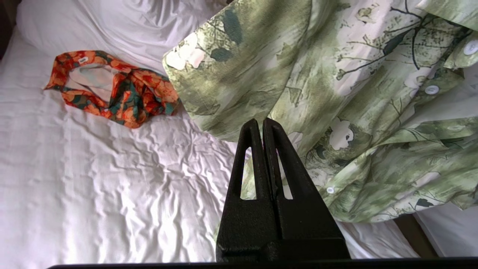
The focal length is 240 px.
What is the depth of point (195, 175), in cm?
74.3
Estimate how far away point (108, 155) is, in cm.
71.4
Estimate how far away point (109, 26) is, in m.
0.856
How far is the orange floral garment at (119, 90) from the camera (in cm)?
83.7
